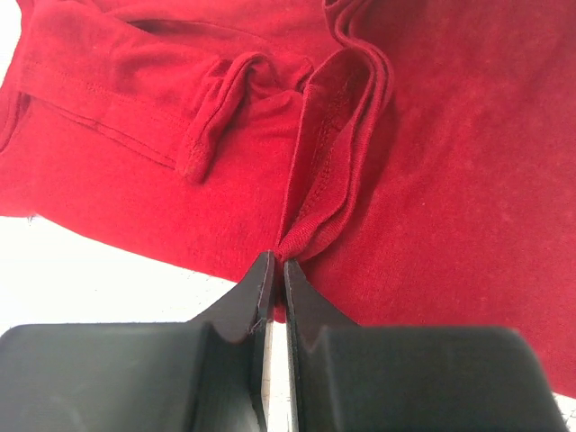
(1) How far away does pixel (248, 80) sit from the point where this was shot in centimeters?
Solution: around 18.6 centimeters
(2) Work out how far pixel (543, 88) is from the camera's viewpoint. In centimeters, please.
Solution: around 15.7 centimeters
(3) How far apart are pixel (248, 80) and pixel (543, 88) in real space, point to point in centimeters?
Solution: around 13.9 centimeters
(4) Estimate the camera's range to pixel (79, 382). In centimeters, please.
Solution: around 3.0 centimeters
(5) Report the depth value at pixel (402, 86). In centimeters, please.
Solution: around 17.3 centimeters
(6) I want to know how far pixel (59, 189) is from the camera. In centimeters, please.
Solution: around 24.8 centimeters
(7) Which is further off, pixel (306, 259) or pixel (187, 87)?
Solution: pixel (187, 87)
